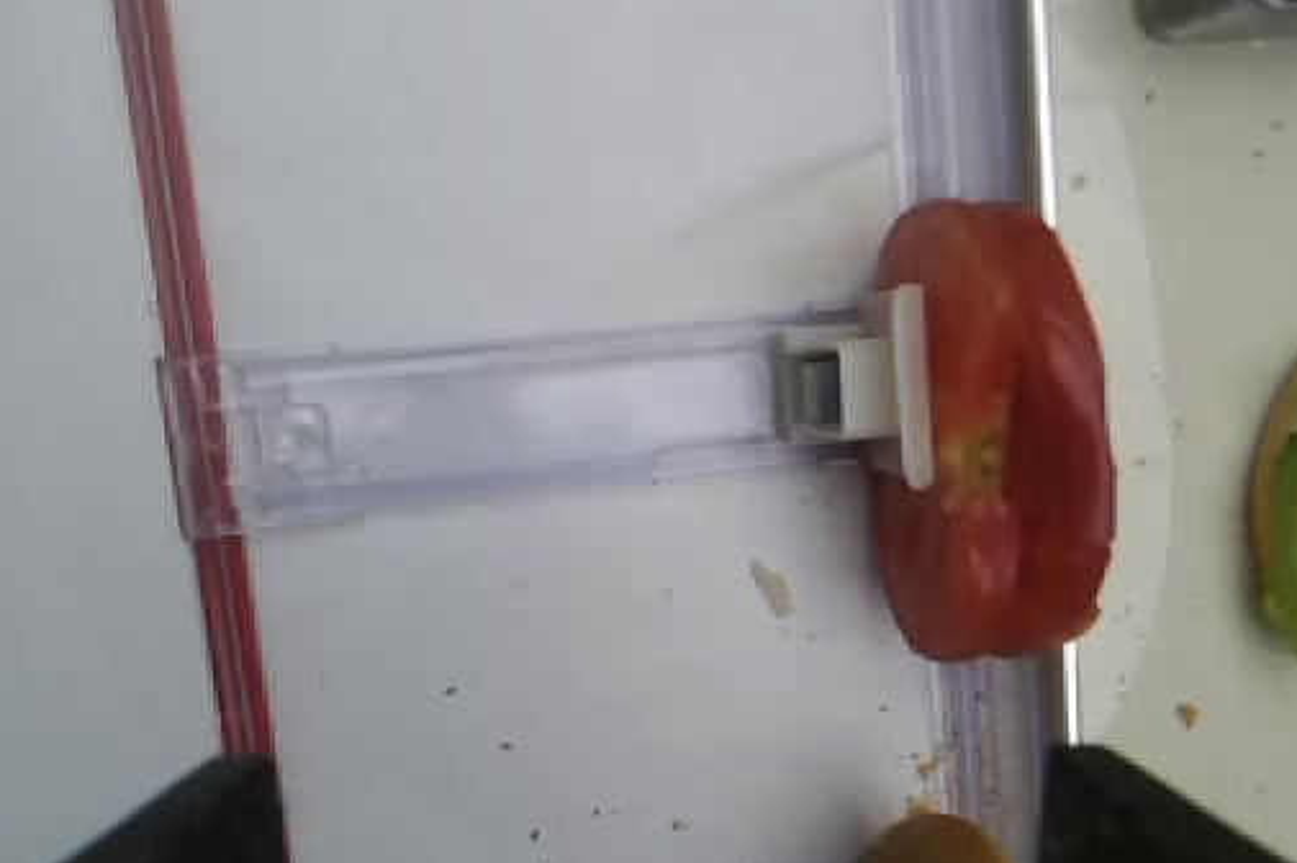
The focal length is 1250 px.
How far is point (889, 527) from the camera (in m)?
0.28
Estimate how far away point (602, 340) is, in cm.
28.2
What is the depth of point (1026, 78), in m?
0.29
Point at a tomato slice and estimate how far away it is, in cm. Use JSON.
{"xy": [997, 550], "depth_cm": 24.3}
